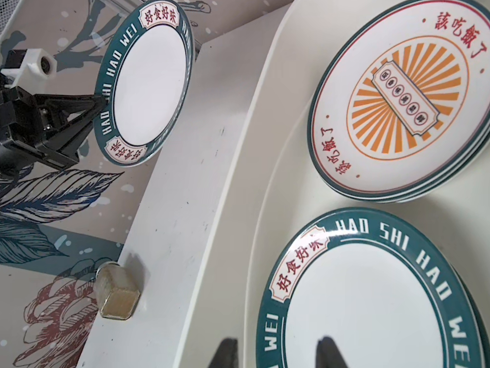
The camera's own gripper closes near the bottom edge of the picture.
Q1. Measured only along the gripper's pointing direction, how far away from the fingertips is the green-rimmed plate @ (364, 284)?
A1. 133mm

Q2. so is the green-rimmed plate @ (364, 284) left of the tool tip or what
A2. no

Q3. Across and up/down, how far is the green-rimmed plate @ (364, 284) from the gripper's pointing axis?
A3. right 69mm, down 108mm

